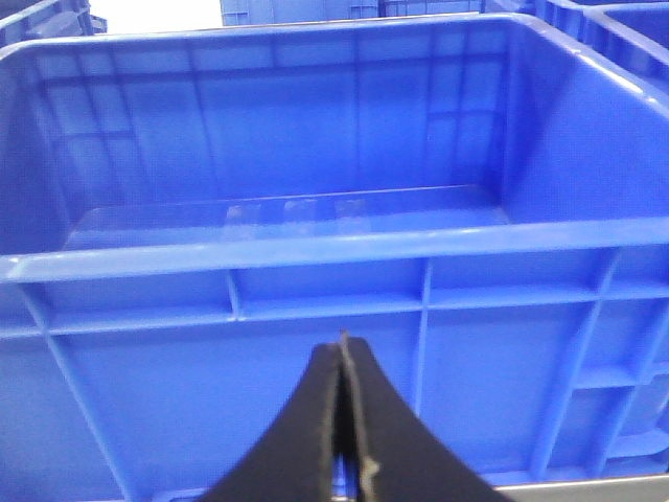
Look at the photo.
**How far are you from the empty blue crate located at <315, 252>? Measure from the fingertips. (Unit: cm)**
5.5 centimetres.

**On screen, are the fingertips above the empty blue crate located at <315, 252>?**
No.

